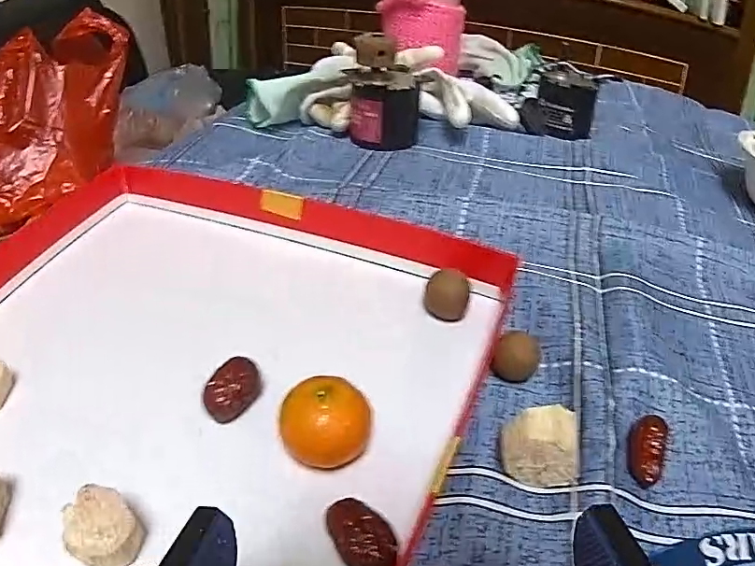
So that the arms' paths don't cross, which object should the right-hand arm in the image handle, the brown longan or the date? The date.
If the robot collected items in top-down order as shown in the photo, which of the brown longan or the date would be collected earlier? The brown longan.
